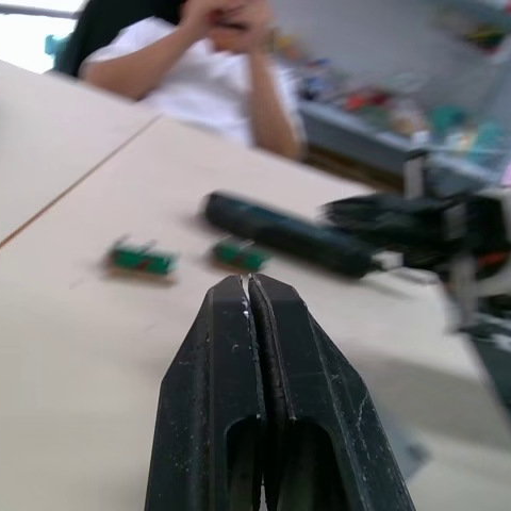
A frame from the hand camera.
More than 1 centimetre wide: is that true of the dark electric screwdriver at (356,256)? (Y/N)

Y

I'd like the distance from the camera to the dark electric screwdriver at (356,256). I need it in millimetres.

about 389 millimetres

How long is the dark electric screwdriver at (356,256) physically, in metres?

about 0.187 metres

